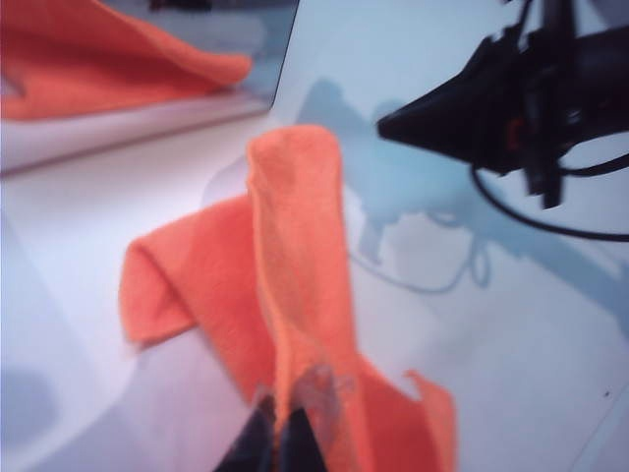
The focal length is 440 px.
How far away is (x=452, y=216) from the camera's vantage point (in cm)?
41.7

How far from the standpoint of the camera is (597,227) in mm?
549

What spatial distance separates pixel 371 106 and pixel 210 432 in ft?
1.032

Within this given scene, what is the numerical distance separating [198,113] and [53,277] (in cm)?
14.2

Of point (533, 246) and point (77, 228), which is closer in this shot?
point (77, 228)

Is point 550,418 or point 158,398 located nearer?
point 158,398

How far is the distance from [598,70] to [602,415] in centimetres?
31.8

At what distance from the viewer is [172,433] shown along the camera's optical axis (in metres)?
0.226

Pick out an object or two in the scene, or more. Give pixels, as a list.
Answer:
- cloth (296, 256)

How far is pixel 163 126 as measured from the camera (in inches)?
11.59

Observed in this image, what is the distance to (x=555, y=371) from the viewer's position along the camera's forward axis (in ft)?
1.295

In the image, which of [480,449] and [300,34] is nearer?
[480,449]

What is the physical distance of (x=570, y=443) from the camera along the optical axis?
1.199ft

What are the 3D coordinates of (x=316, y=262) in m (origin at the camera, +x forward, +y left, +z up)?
(0.290, 0.004, -0.016)

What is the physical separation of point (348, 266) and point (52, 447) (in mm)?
189

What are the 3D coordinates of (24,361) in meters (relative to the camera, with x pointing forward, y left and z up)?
(0.209, 0.140, -0.058)

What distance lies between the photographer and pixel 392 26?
0.509m

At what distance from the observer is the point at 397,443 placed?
0.882 feet
